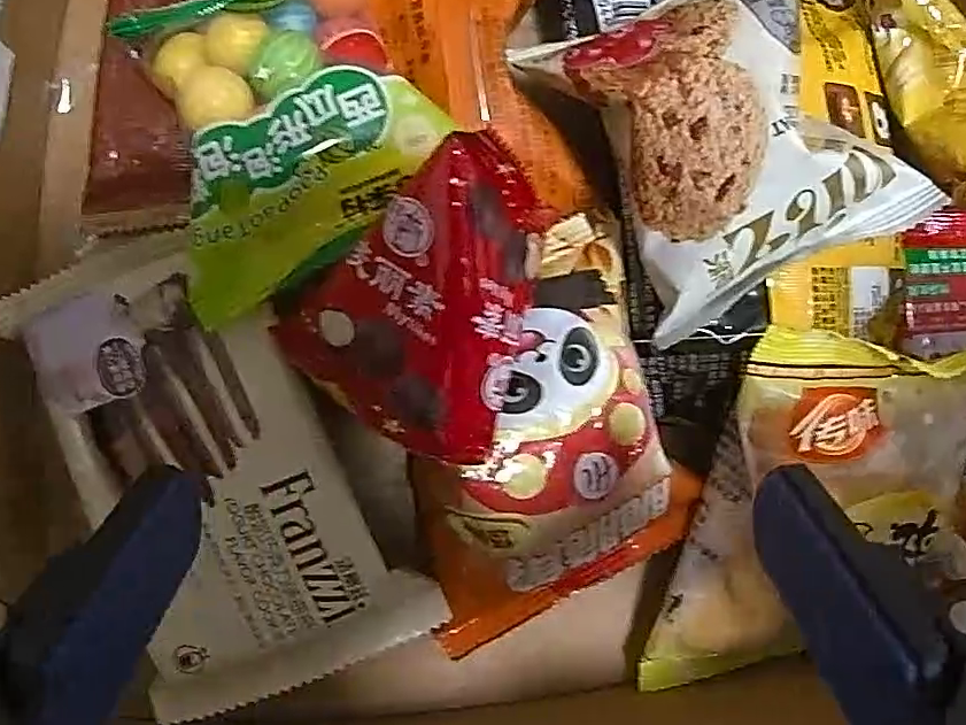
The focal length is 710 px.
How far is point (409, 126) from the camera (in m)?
0.153
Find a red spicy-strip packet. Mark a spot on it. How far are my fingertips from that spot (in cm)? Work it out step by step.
Where the fingertips would meet: pixel (471, 450), depth ≈ 13.1 cm
Red spicy-strip packet: pixel (412, 329), depth ≈ 13.6 cm
Forward = object depth - fingertip depth = 13.6 - 13.1 = 0.5 cm
Right of the fingertips ≈ -1.1 cm
Down from the fingertips ≈ -2.3 cm
Straight-line distance = sqrt(forward^2 + right^2 + down^2) = sqrt(0.5^2 + (-1.1)^2 + (-2.3)^2) = 2.6 cm
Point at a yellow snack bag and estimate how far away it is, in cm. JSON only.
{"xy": [936, 64], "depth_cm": 18.2}
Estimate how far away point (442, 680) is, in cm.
17.7
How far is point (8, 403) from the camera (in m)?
0.156
